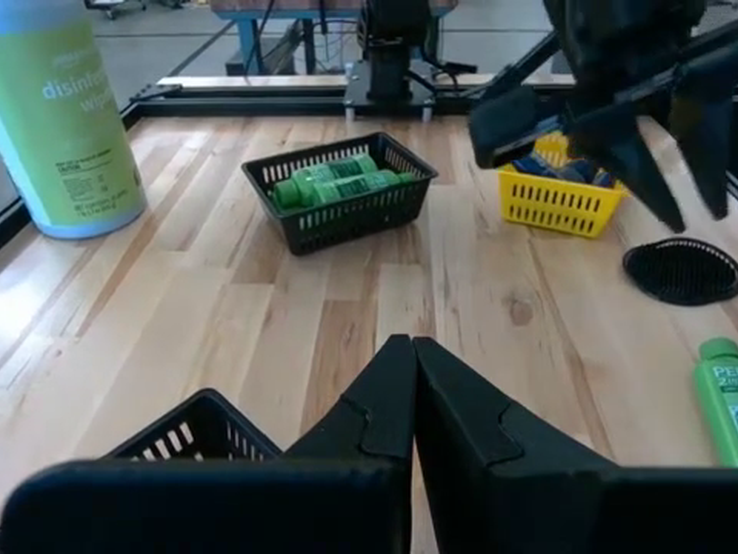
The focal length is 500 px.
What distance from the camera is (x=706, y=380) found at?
30.3cm

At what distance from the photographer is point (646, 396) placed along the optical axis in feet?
1.044

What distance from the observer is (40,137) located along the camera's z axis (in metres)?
0.415

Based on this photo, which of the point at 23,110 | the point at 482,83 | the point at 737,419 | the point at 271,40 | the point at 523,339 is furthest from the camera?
the point at 271,40

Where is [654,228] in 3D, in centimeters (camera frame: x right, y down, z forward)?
(26.8, -4.5, 46.7)

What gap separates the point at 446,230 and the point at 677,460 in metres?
0.264

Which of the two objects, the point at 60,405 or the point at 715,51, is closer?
the point at 715,51

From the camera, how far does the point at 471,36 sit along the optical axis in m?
3.843

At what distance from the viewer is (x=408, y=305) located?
393 mm

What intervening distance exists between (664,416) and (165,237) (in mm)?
434

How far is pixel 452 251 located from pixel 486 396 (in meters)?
0.378

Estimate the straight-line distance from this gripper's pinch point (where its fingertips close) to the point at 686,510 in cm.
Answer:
7.6

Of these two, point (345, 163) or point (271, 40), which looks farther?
point (271, 40)

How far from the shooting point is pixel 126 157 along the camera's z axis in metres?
0.480

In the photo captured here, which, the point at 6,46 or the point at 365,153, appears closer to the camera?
the point at 6,46

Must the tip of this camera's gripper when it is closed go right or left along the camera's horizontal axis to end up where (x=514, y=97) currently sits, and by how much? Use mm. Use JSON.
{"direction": "right", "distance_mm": 69}

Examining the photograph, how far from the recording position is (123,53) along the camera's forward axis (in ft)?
12.785

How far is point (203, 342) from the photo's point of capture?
0.367 m

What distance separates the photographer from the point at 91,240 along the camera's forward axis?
0.475 meters

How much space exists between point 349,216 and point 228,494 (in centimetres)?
41.1

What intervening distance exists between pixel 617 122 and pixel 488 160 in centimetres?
6.8

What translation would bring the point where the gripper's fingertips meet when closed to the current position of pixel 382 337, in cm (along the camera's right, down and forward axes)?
(0.0, 2.4, 25.6)

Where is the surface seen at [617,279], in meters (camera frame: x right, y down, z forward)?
(0.205, 0.002, 0.412)

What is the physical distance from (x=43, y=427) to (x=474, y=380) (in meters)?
0.329

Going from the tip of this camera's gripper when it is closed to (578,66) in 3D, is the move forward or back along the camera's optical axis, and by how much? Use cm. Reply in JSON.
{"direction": "forward", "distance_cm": 16.0}

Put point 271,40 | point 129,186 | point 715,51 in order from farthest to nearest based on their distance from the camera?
point 271,40
point 129,186
point 715,51

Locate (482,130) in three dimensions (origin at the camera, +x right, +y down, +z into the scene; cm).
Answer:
(6.1, -8.0, 27.1)
